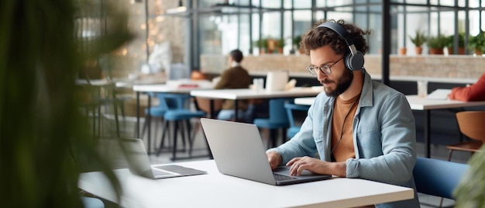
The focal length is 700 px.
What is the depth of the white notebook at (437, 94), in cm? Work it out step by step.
Edge pixels: (426, 97), (451, 89)
Actual size ≈ 24.4 cm
Apparent size = √((451 − 426)² + (97 − 89)²) = 26 px
Depth = focal length × actual size ÷ apparent size = 700 × 24.4 ÷ 26 = 656.9 cm
